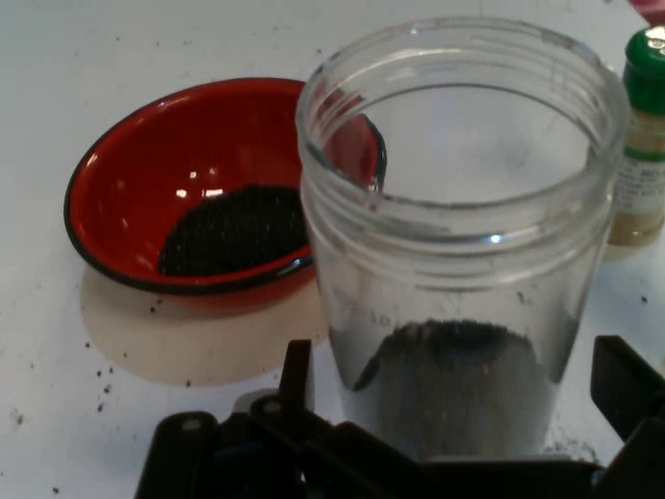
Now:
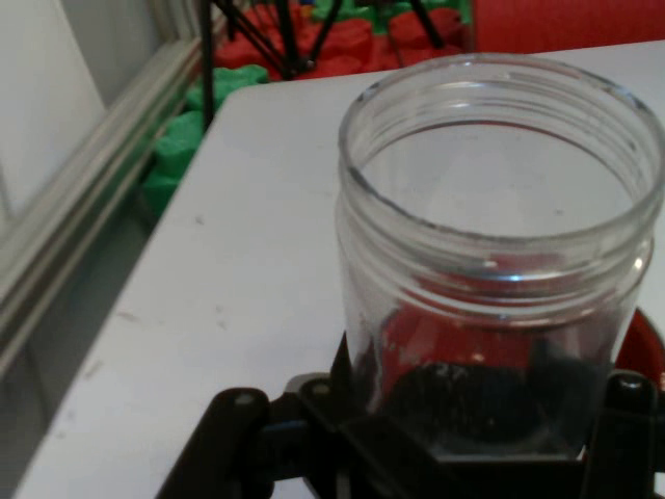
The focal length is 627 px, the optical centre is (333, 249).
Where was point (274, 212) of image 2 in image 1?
[12, 78]
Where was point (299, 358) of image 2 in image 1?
[33, 223]
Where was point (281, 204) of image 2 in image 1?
[20, 69]
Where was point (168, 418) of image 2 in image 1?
out of view
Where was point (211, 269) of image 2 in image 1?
out of view
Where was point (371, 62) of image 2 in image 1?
out of view
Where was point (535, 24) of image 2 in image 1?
out of view
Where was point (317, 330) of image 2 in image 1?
[55, 192]
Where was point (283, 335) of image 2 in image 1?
[15, 203]
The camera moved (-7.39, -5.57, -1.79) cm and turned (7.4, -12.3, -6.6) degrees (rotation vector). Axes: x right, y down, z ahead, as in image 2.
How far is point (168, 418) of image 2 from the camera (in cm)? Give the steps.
Same point in image 1: out of view, so can't triangulate
Depth by eye ≈ 41.7 cm
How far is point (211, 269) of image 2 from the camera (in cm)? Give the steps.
Same point in image 1: out of view, so can't triangulate
Depth by eye ≈ 53.7 cm
